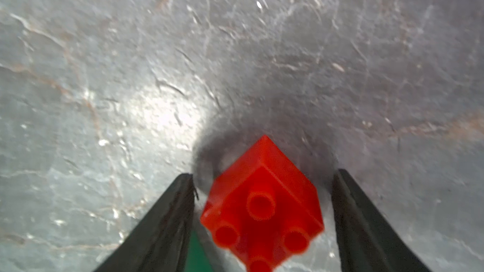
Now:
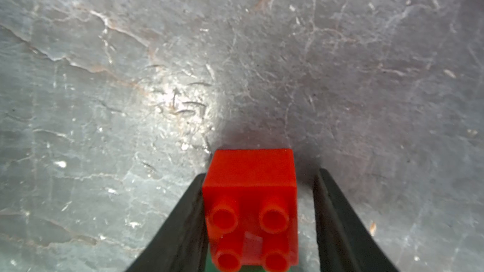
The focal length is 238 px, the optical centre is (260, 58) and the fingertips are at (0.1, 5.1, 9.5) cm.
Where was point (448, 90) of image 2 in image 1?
[338, 83]
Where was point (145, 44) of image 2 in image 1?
[61, 44]
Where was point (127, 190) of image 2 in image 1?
[51, 187]
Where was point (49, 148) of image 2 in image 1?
out of view
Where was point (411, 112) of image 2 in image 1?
[307, 105]
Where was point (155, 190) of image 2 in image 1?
[77, 186]
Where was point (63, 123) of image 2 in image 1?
out of view
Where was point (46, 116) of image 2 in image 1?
out of view
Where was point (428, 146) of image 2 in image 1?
[327, 138]
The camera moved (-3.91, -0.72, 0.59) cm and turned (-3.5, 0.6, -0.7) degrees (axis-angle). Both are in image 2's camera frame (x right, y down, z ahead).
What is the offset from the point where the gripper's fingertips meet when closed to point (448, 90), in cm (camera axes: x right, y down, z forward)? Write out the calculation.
Same point in image 1: (338, 83)
Lens distortion: small
Corrected for the turn = (338, 83) rotated by (3.5, -0.6, 0.7) degrees = (335, 69)
Parallax in x = 335 − 448 = -113 px
Pixels from centre = 335 − 260 = 75 px
Depth = (focal length × move right − pixels from centre × move ahead) / parallax = (238 × (-3.91) − 75 × 0.59) / (-113) = (-930.58 − 44.25) / (-113) = -974.83 / (-113) = 8.6 cm
Right of the camera = (x − centre x) × depth / focal length = (448 − 260) × 8.6 / 238 = 6.8 cm
Down from the camera = (y − centre y) × depth / focal length = (90 − 58) × 8.6 / 238 = 1.2 cm
From the fingertips = (right, down, depth) − fingertips = (6.8, 1.2, 8.6) − (0.1, 5.1, 9.5) = (6.7, -3.9, -0.9) cm
Would closing now pinch that exact spot? no
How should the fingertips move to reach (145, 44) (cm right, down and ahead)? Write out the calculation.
Same point in image 1: (61, 44)
Lens distortion: small
Corrected for the turn = (61, 44) rotated by (3.5, -0.6, 0.7) degrees = (56, 27)
Parallax in x = 56 − 145 = -89 px
Pixels from centre = 56 − 260 = -204 px
Depth = (focal length × move right − pixels from centre × move ahead) / parallax = (238 × (-3.91) − (-204) × 0.59) / (-89) = (-930.58 − (-120.36)) / (-89) = -810.22 / (-89) = 9.1 cm
Right of the camera = (x − centre x) × depth / focal length = (145 − 260) × 9.1 / 238 = -4.4 cm
Down from the camera = (y − centre y) × depth / focal length = (44 − 58) × 9.1 / 238 = -0.5 cm
From the fingertips = (right, down, depth) − fingertips = (-4.4, -0.5, 9.1) − (0.1, 5.1, 9.5) = (-4.5, -5.6, -0.4) cm
Would closing now pinch that exact spot? no
